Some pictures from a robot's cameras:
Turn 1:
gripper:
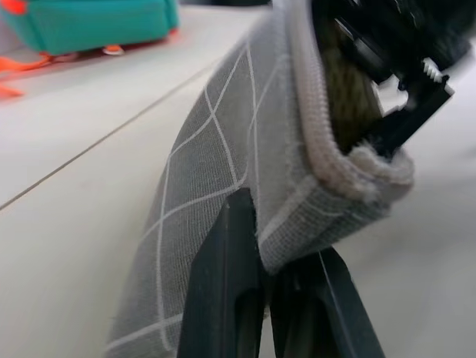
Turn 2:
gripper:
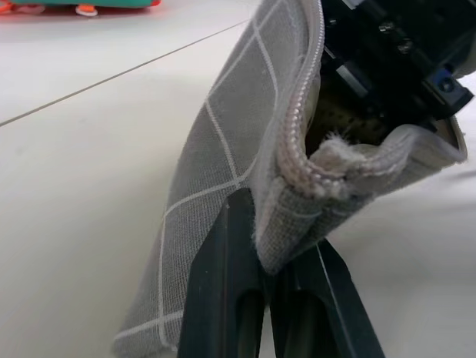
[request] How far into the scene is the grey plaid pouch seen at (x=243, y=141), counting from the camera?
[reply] about 4.4 inches
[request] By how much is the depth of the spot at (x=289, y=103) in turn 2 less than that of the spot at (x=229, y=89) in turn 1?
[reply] 2.5 inches
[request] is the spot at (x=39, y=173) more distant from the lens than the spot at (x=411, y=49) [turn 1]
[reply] yes
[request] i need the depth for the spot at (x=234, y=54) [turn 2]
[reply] about 5.2 inches
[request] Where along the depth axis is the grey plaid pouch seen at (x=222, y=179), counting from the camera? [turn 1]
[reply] about 4.4 inches
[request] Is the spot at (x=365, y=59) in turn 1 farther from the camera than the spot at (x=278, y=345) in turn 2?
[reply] yes
